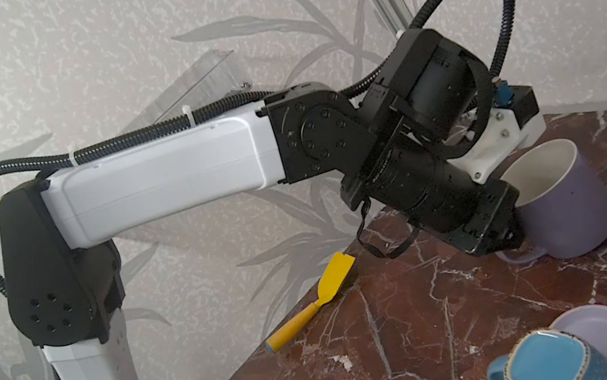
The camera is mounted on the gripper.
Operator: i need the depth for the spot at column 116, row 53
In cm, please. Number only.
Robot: 71.0
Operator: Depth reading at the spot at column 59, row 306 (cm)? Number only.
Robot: 32.5
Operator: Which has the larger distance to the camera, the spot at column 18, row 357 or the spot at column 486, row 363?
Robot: spot at column 18, row 357
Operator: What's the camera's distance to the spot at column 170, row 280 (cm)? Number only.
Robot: 76.7
